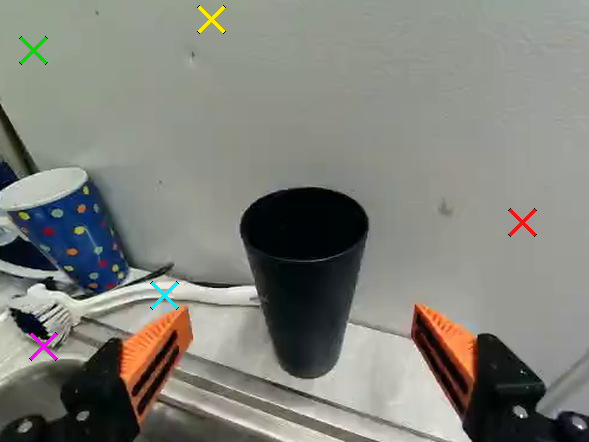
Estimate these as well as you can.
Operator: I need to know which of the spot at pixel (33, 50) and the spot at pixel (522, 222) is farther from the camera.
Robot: spot at pixel (33, 50)
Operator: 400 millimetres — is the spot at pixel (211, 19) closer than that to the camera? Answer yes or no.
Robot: yes
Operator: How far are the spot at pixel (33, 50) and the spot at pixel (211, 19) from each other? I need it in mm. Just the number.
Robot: 200
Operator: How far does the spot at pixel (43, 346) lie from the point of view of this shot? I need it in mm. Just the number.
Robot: 304
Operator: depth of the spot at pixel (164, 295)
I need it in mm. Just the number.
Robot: 343
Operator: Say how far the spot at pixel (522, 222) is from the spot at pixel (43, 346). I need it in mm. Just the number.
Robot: 477
